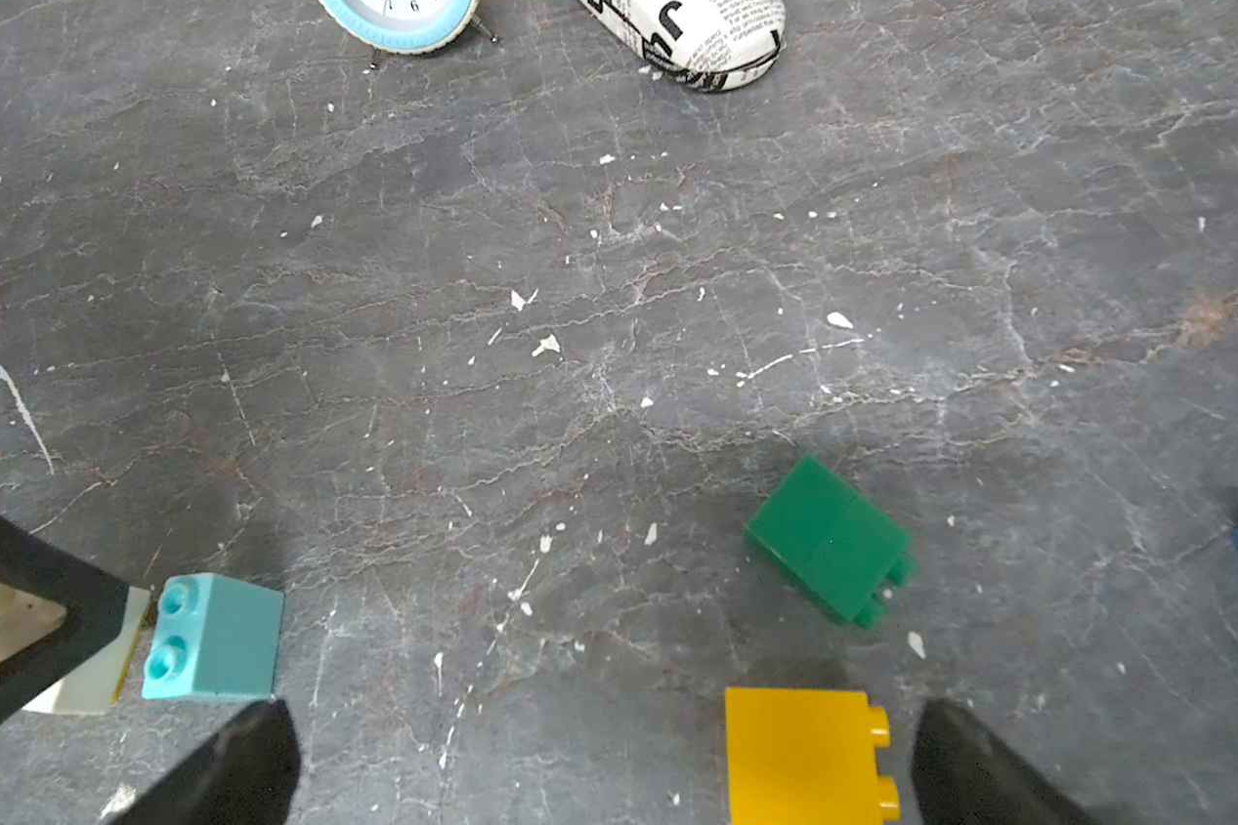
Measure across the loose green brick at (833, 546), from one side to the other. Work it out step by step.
Real span: about 3.3 cm
Edges: (800, 586), (871, 502)
Span in the image = sqrt((871 - 800)^2 + (586 - 502)^2) = 110 px
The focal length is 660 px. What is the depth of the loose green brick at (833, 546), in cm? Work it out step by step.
Depth = focal length * real span / span in the image = 660 * 3.3 / 110 = 19.8 cm
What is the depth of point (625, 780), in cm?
19.3
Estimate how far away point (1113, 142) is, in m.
0.260
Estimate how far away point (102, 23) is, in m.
0.401
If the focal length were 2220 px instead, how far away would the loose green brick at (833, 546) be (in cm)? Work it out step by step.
Depth = focal length * real span / span in the image = 2220 * 3.3 / 110 = 66.6 cm
